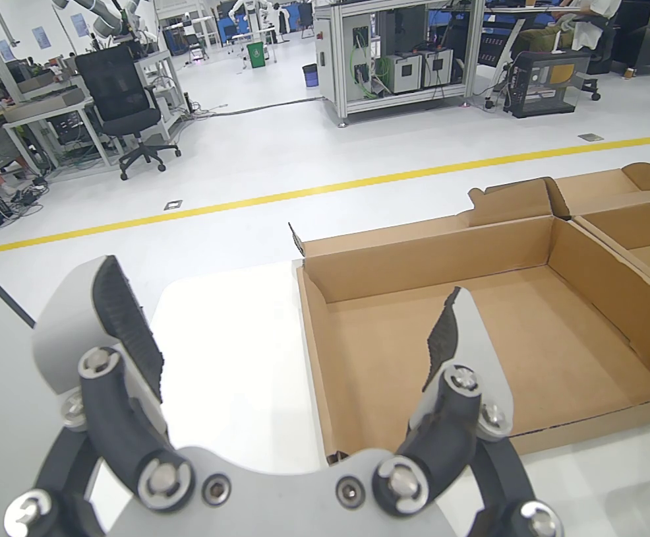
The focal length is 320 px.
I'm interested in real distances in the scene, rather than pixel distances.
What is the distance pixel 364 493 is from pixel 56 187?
398.5 cm

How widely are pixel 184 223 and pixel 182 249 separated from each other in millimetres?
284

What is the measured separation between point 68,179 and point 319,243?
3.760m

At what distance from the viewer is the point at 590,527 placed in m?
0.224

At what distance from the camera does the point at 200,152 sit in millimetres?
2950

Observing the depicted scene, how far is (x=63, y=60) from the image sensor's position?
9.781 ft

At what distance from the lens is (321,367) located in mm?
268

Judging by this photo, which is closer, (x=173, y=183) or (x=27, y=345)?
(x=27, y=345)

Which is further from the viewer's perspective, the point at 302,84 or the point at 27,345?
the point at 302,84

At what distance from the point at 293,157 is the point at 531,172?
1.668m

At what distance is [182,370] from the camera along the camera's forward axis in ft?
1.165

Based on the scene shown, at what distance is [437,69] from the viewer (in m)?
3.012

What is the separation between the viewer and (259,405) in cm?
31.8

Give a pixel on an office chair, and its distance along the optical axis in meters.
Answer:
(126, 95), 2.582 meters

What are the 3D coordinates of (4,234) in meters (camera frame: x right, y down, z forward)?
(-2.694, -0.292, 2.246)

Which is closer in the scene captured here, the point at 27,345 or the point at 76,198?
the point at 27,345

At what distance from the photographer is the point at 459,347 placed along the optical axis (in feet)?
0.314

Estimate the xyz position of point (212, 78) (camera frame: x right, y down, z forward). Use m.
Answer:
(-1.863, -3.196, 5.023)
